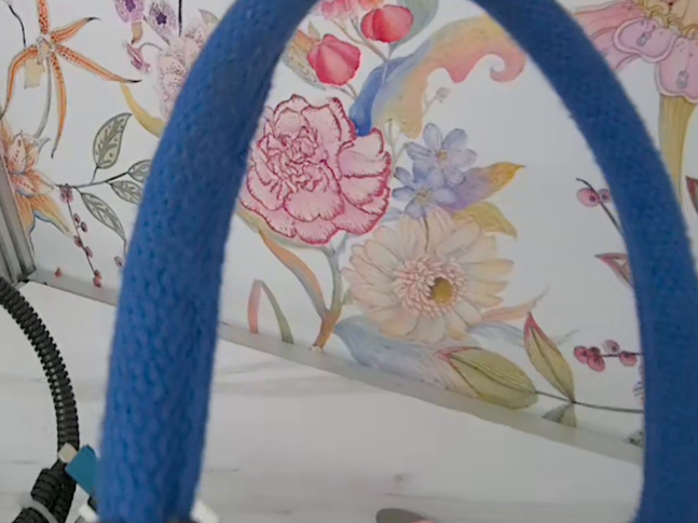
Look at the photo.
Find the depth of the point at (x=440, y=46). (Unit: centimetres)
About 54.1 cm from the camera.
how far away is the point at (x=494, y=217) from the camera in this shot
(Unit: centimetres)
The point at (x=494, y=217) sits about 58.3 cm away.
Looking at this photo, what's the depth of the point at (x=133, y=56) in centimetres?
Around 66.7 cm.
